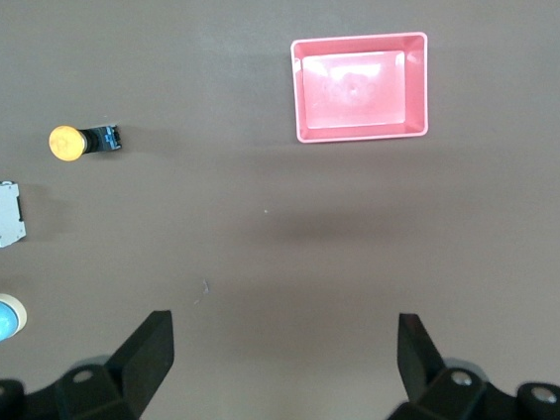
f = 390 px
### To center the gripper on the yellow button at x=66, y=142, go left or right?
Left

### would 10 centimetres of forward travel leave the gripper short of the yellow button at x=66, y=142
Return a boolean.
True

